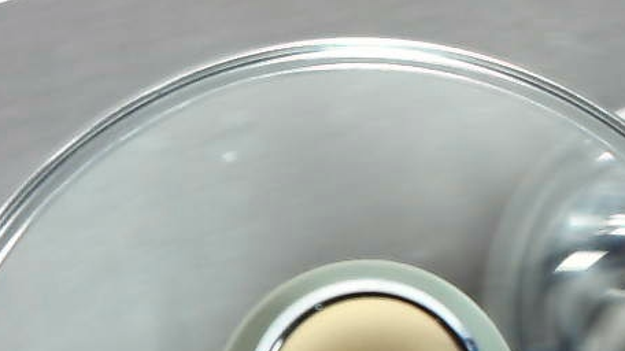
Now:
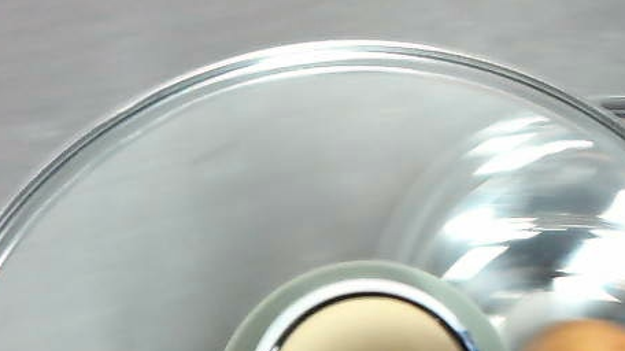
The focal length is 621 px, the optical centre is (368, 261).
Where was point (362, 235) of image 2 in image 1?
[452, 234]
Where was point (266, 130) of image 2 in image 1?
[355, 135]
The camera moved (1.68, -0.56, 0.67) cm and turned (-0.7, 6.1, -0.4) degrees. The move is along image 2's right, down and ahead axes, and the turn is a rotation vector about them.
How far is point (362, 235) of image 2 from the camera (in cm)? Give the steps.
Match in image 1: (452, 234)
Lens distortion: small
With the camera's turn undone = (452, 234) rotated by (0.7, -6.1, 0.4) degrees = (386, 227)
Disparity in x = 386 − 362 = 24 px
Pixels from centre = 386 − 368 = 18 px
Depth = (focal length × move right − pixels from centre × move ahead) / disparity = (621 × 1.68 − 18 × 0.67) / 24 = (1043.28 − 12.06) / 24 = 1031.22 / 24 = 43.0 cm
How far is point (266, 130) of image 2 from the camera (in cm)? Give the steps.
Match in image 1: (355, 135)
Lens distortion: small
With the camera's turn undone = (355, 135) rotated by (0.7, -6.1, 0.4) degrees = (289, 126)
Disparity in x = 289 − 266 = 23 px
Pixels from centre = 289 − 368 = -79 px
Depth = (focal length × move right − pixels from centre × move ahead) / disparity = (621 × 1.68 − (-79) × 0.67) / 23 = (1043.28 − (-52.93)) / 23 = 1096.21 / 23 = 47.7 cm
